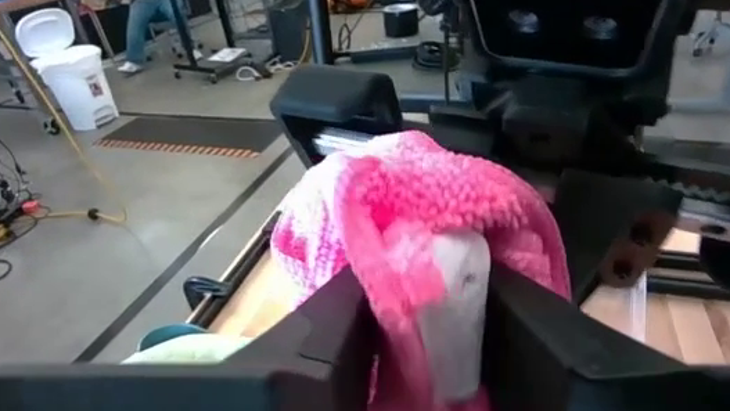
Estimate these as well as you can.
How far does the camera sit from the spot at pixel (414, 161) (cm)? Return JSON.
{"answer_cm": 9.3}
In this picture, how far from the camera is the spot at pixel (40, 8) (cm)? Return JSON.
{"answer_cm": 366.1}
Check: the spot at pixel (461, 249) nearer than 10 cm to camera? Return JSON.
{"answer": true}
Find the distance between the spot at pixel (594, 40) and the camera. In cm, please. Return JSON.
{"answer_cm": 11.3}
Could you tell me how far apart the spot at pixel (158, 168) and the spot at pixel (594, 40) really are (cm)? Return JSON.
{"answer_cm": 331.5}
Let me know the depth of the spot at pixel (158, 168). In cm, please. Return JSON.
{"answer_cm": 308.2}
